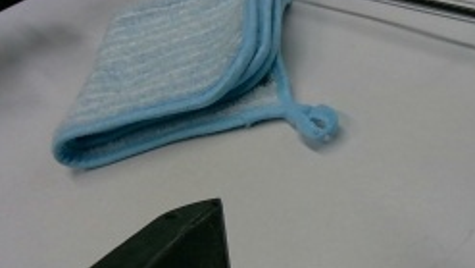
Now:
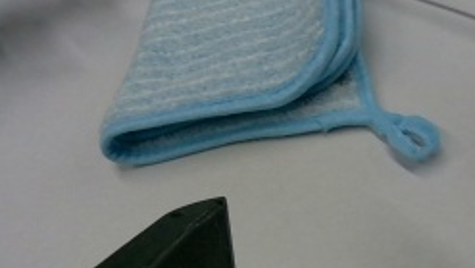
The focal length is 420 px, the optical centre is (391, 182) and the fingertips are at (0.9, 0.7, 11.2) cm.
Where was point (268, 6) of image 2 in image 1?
[204, 25]
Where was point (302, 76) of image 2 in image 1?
[223, 78]
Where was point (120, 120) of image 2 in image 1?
[69, 128]
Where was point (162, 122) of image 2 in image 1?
[104, 127]
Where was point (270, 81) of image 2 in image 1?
[197, 86]
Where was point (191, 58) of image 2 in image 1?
[136, 74]
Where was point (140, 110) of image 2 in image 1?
[87, 119]
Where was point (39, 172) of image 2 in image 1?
[1, 183]
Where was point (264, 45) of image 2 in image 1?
[197, 57]
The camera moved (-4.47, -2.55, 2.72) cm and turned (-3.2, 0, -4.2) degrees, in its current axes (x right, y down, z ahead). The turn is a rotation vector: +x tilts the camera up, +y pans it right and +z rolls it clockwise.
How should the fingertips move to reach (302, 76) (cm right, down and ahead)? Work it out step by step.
Same point in image 1: (223, 78)
Lens distortion: small
Corrected for the turn = (223, 78) rotated by (3.2, 0, 4.2) degrees = (229, 40)
Shift in x = 229 − 302 = -73 px
Pixels from centre = 229 − 391 = -162 px
Depth = (focal length × move right − pixels from centre × move ahead) / shift = (420 × (-4.47) − (-162) × 2.72) / (-73) = (-1877.4 − (-440.64)) / (-73) = -1436.76 / (-73) = 19.7 cm
Right of the camera = (x − centre x) × depth / focal length = (302 − 391) × 19.7 / 420 = -4.2 cm
Down from the camera = (y − centre y) × depth / focal length = (76 − 182) × 19.7 / 420 = -5.0 cm
Offset = (right, down, depth) − fingertips = (-4.2, -5.0, 19.7) − (0.9, 0.7, 11.2) = (-5.1, -5.7, 8.5) cm
Would the fingertips close on that exact spot? no
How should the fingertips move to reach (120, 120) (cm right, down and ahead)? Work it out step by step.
Same point in image 1: (69, 128)
Lens distortion: small
Corrected for the turn = (69, 128) rotated by (3.2, 0, 4.2) degrees = (71, 80)
Shift in x = 71 − 120 = -49 px
Pixels from centre = 71 − 391 = -320 px
Depth = (focal length × move right − pixels from centre × move ahead) / shift = (420 × (-4.47) − (-320) × 2.72) / (-49) = (-1877.4 − (-870.4)) / (-49) = -1007 / (-49) = 20.6 cm
Right of the camera ≈ -13.5 cm
Down from the camera ≈ -3.1 cm
Offset = (right, down, depth) − fingertips = (-13.5, -3.1, 20.6) − (0.9, 0.7, 11.2) = (-14.4, -3.8, 9.4) cm
Would the fingertips close on that exact spot? no
